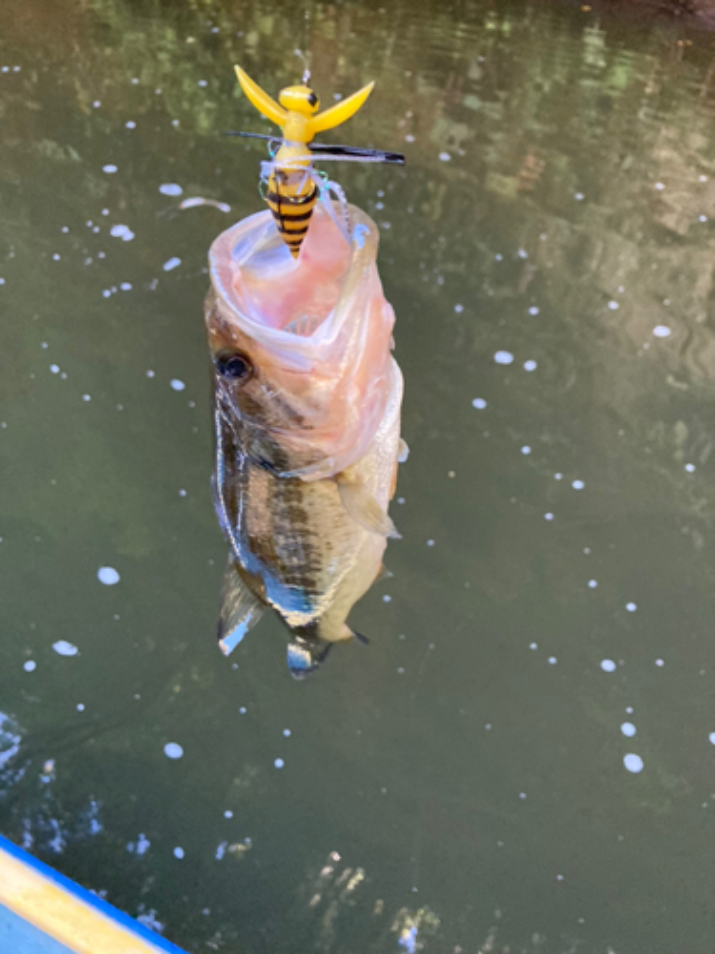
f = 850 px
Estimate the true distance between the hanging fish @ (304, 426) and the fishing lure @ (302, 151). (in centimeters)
Roughly 12.4 centimetres
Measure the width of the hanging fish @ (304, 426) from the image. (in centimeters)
Roughly 7.2 centimetres
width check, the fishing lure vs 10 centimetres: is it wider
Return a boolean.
False
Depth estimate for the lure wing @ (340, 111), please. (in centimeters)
Roughly 23.2 centimetres
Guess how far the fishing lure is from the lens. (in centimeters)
Roughly 24.0 centimetres
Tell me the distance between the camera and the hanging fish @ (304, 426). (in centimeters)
Roughly 34.2 centimetres
